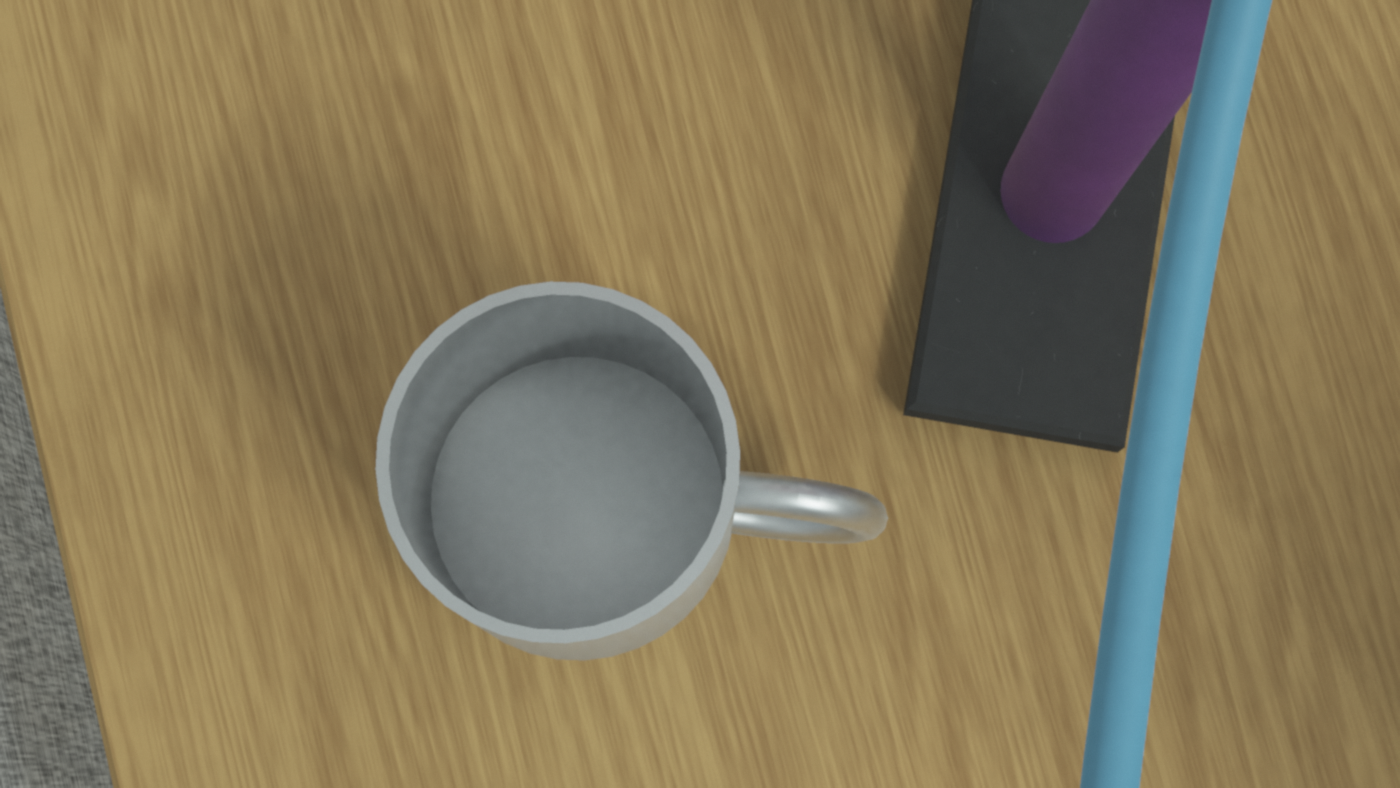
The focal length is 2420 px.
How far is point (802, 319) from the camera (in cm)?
64.2
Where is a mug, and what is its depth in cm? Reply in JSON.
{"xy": [579, 472], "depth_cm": 63.2}
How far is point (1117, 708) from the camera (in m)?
0.39
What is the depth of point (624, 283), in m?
0.64
